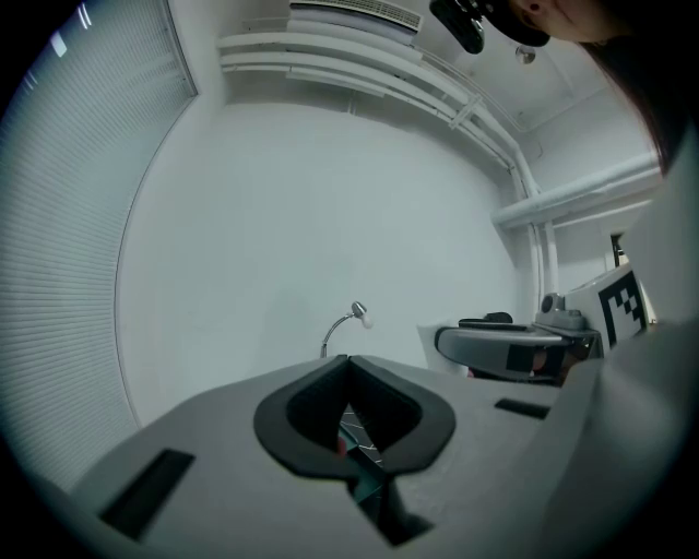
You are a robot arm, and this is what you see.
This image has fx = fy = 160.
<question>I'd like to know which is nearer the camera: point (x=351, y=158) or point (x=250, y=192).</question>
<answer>point (x=250, y=192)</answer>
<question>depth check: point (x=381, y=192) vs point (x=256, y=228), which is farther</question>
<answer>point (x=381, y=192)</answer>
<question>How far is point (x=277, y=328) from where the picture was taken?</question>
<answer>84.8 cm</answer>
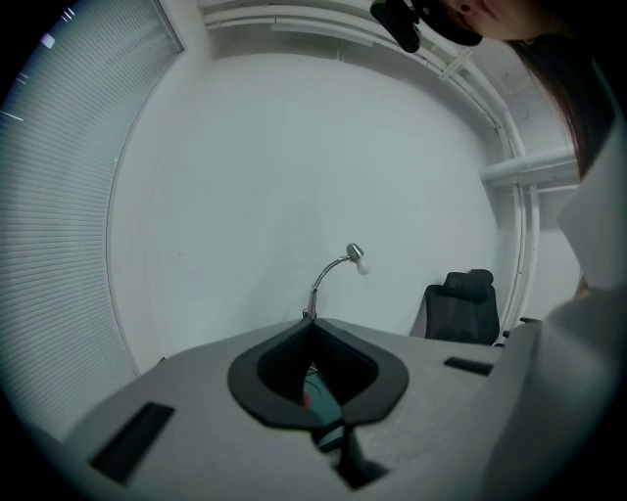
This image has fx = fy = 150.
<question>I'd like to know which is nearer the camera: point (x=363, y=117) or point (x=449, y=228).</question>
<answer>point (x=363, y=117)</answer>
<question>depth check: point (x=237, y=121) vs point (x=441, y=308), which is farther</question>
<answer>point (x=441, y=308)</answer>
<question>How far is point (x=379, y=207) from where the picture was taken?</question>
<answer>82.0 cm</answer>
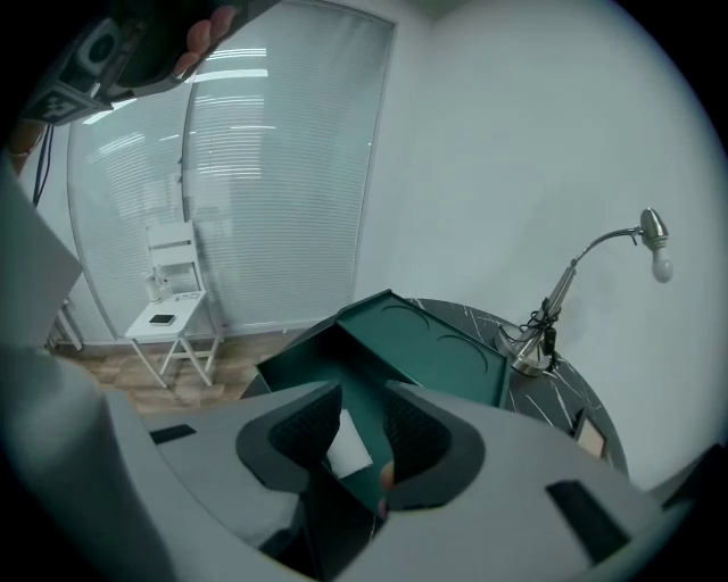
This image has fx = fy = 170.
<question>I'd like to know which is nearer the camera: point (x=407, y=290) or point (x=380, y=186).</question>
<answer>point (x=380, y=186)</answer>
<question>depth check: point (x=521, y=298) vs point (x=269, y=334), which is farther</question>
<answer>point (x=269, y=334)</answer>
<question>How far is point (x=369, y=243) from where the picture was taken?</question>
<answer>121.6 cm</answer>
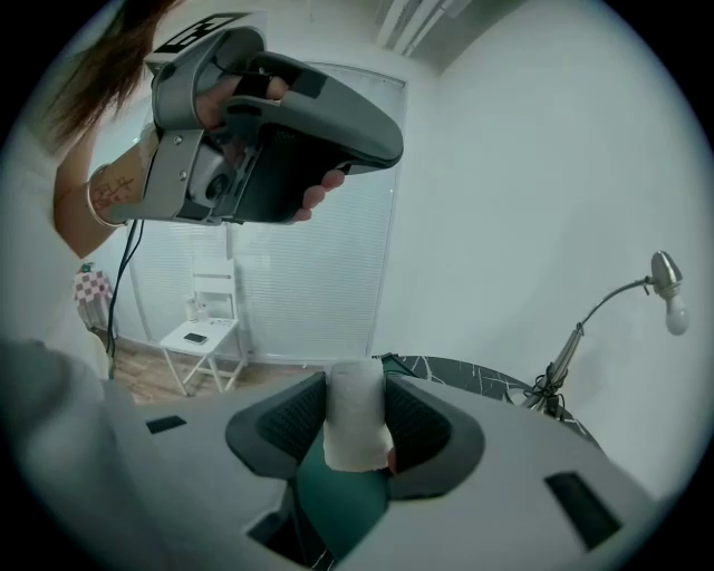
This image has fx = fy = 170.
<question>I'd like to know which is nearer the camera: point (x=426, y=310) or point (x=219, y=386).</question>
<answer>point (x=219, y=386)</answer>
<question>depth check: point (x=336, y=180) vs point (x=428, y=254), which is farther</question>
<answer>point (x=428, y=254)</answer>
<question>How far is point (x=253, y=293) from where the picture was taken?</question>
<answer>104.5 cm</answer>
